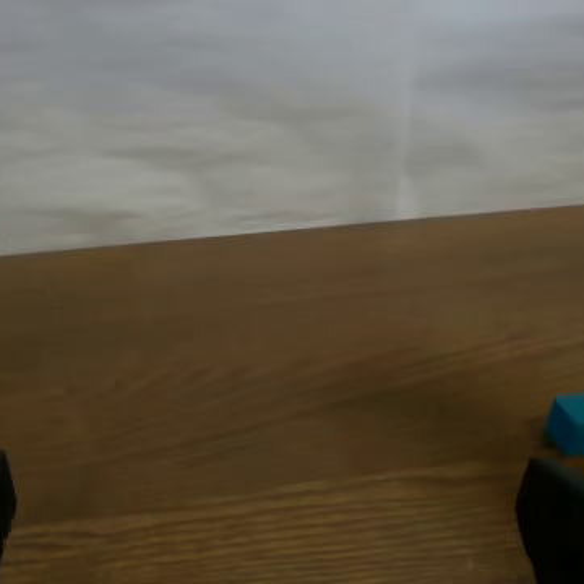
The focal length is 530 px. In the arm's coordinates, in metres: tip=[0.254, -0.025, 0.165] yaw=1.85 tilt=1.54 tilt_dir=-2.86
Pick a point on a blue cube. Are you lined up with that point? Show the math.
Blue cube: pixel (583, 422)
Spot straight below the gripper: below the picture
Gap right in the picture ~ 0.176 m
Gap up in the picture ~ 0.183 m
Picture right, in the arm's axes = (cos(yaw), sin(yaw)) = (cos(1.85), sin(1.85)) = (-0.276, 0.961)
Picture up, in the arm's axes = (-sin(yaw), cos(yaw)) = (-0.961, -0.276)
Move = gap right * picture right + gap up * picture up = 0.176 * (-0.276, 0.961) + 0.183 * (-0.961, -0.276) = (-0.224, 0.119) m
Goal = tip + move = (0.254, -0.025) + (-0.224, 0.119) = (0.030, 0.094) m
Length of the move = sqrt((-0.224)**2 + 0.119**2) = 0.254 m
Lined up (within 0.02 m)? 0.254 >= 0.02, so no
